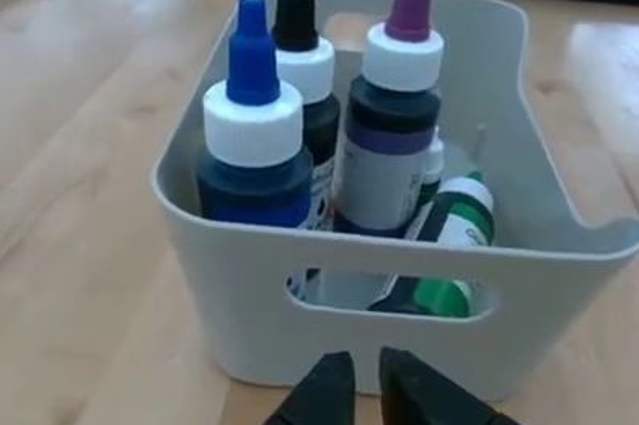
- Distance from the end of the fingers to the white cap near 400,62, please.
a) 0.203 m
b) 0.113 m
- b
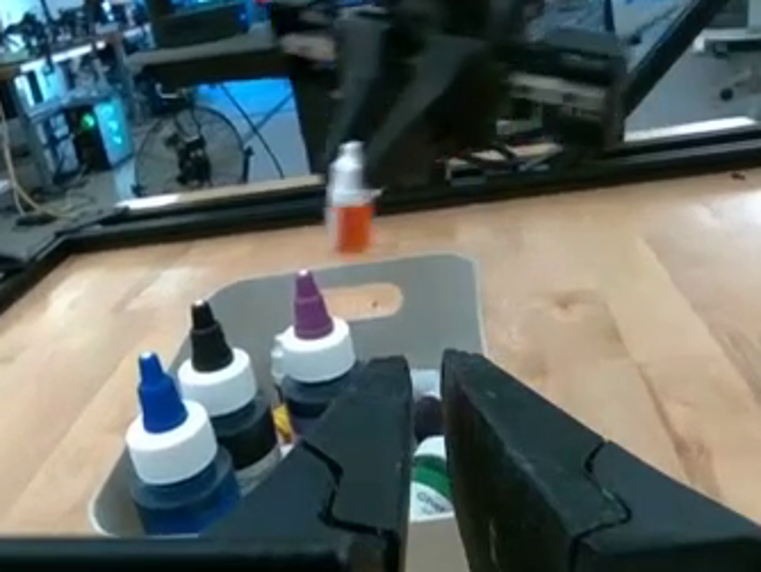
- Distance from the end of the fingers to the white cap near 169,454, please.
a) 0.146 m
b) 0.079 m
c) 0.023 m
d) 0.043 m
- a
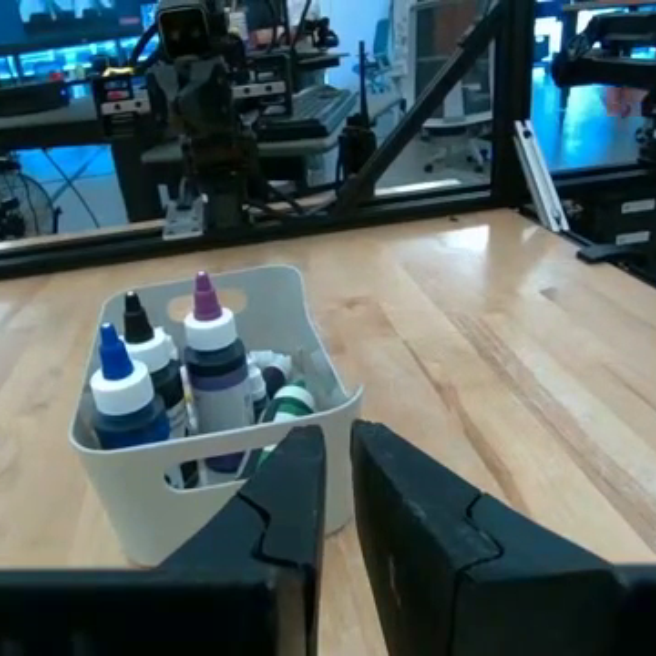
- Distance from the end of the fingers to the white cap near 212,334, please.
a) 0.213 m
b) 0.310 m
- a
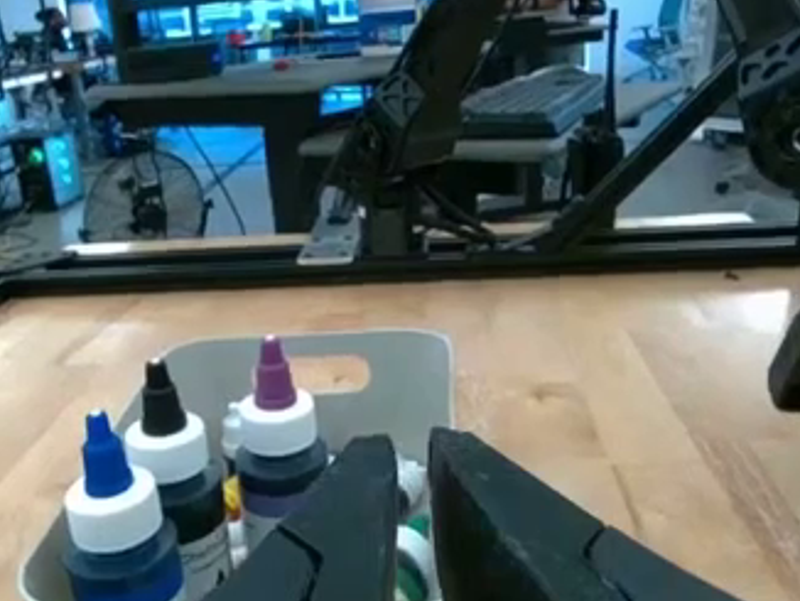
- Distance from the end of the fingers to the white cap near 114,523, please.
a) 0.146 m
b) 0.102 m
- a
